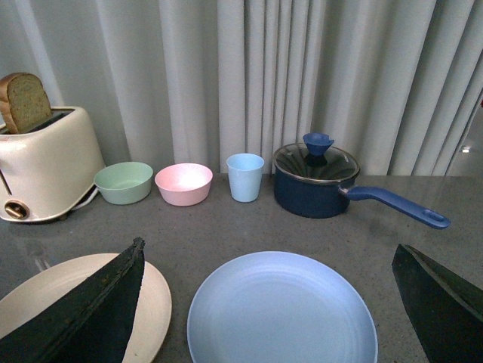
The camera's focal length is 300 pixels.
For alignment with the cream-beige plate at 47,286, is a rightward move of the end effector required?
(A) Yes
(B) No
B

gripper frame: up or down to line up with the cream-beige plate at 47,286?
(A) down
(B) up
A

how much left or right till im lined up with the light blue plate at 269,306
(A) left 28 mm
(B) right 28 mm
B

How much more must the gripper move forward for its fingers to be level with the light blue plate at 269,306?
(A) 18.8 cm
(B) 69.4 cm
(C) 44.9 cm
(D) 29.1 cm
A

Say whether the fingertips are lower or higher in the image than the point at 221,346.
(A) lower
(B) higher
B

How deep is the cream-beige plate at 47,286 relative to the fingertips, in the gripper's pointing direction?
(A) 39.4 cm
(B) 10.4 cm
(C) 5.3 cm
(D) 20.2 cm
D

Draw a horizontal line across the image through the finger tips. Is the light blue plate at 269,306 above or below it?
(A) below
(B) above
A

